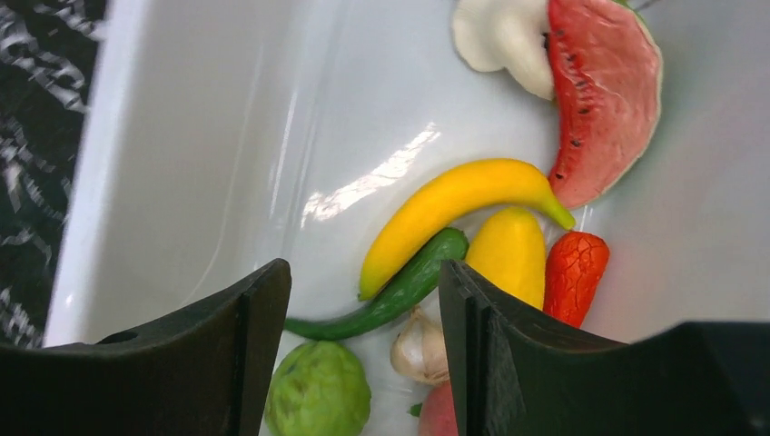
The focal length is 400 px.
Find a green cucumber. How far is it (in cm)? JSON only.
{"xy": [399, 291], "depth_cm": 28.1}
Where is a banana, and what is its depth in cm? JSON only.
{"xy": [454, 208], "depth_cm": 27.3}
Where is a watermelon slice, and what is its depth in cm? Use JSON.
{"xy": [604, 100], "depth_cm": 25.0}
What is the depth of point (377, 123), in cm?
30.2
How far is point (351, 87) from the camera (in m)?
0.301
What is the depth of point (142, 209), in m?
0.189
